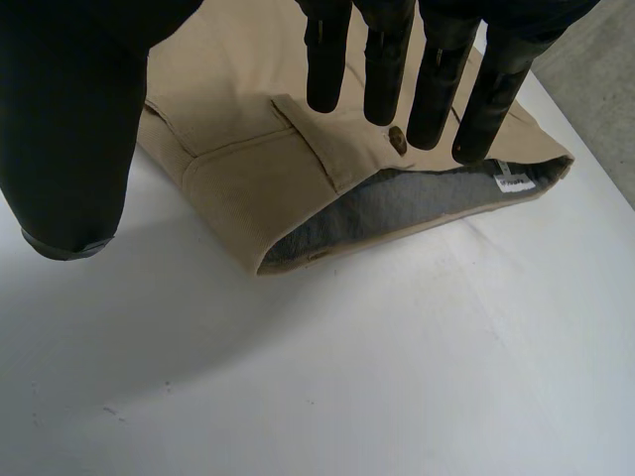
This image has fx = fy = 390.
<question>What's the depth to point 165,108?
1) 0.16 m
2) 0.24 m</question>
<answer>1)</answer>
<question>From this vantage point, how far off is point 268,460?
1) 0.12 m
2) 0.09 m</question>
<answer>1)</answer>
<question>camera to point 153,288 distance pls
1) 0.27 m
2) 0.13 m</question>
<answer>2)</answer>
